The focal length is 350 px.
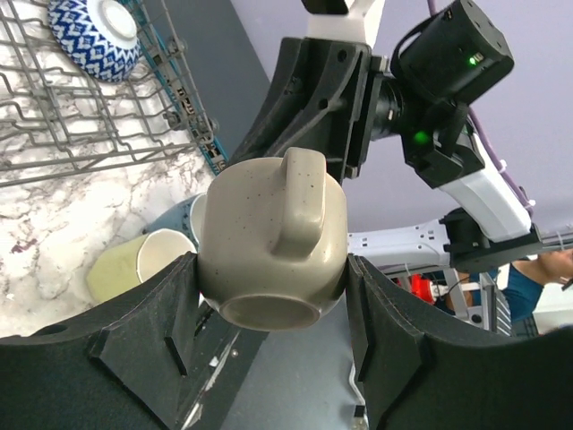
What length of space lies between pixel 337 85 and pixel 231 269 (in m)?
0.157

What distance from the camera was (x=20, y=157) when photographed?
37.2 cm

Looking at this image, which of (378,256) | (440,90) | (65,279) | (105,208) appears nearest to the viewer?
(440,90)

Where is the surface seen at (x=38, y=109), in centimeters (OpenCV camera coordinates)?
(-28.9, -12.6, 39.9)

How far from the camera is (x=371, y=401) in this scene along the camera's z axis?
103 millimetres

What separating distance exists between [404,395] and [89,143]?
48.2 centimetres

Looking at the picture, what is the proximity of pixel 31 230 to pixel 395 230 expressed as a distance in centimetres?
50.2

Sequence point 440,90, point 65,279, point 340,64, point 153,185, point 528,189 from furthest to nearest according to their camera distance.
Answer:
point 528,189 > point 153,185 > point 65,279 > point 440,90 > point 340,64

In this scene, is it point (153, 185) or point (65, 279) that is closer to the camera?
point (65, 279)

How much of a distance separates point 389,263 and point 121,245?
412 millimetres

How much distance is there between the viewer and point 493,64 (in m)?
0.259

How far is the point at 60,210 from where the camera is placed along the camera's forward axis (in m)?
0.395

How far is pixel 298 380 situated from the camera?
705 millimetres

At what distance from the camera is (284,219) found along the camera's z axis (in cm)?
11.2

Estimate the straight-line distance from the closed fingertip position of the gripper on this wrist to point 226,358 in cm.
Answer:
46.4

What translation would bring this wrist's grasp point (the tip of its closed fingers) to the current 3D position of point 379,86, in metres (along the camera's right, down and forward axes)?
(0.070, -0.113, 0.099)

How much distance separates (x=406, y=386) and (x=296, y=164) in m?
0.074

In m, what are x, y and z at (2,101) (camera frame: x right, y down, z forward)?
(-0.306, -0.125, 0.370)

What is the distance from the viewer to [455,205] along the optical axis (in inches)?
32.58

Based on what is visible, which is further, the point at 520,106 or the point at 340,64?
the point at 520,106

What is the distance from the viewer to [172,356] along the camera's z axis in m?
0.107

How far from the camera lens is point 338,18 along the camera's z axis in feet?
0.810

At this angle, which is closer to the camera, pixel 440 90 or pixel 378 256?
pixel 440 90

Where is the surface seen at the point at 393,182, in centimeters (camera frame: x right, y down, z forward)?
(25.2, -9.0, 85.0)

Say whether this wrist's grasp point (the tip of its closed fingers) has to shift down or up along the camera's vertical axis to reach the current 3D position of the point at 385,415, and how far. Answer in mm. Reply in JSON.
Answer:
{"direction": "down", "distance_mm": 31}

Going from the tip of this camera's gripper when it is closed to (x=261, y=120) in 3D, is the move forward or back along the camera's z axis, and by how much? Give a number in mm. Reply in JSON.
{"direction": "forward", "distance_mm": 104}

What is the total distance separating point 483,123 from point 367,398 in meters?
0.762
